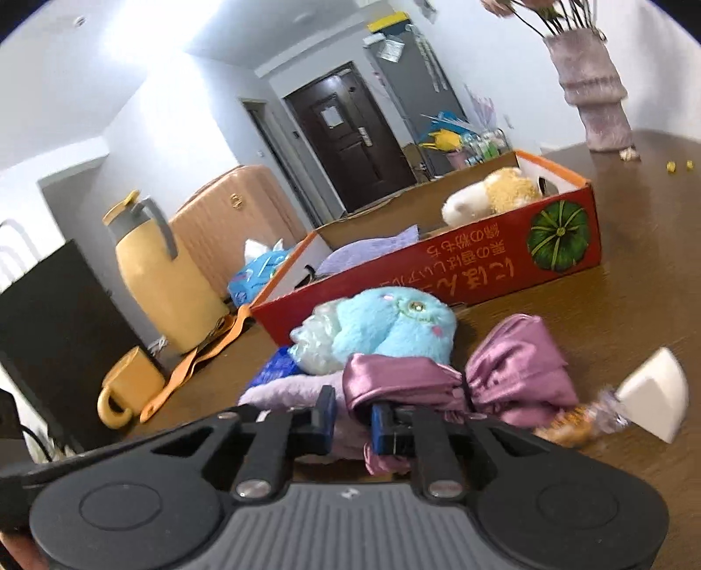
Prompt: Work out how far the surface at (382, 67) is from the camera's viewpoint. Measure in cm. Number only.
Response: 232.1

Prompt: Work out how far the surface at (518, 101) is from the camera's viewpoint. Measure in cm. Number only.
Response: 118.2

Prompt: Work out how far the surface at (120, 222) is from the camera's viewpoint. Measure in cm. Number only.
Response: 46.5

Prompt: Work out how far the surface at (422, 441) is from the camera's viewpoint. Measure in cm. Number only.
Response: 7.7

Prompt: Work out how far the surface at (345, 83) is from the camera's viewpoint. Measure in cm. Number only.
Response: 380.1

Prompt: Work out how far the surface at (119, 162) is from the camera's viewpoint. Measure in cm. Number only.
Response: 257.1

